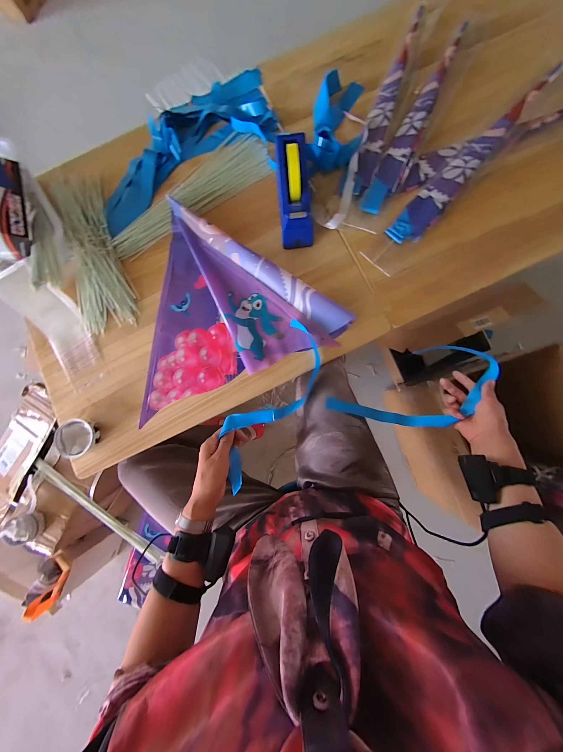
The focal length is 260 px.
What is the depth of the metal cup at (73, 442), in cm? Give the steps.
Edges: (59, 453), (97, 428)
Physical span ≈ 10.3 cm
Apparent span = √((97 − 59)² + (453 − 428)²) = 45 px
Distance = focal length × physical span / apparent span = 260 × 10.3 / 45 = 59.5 cm
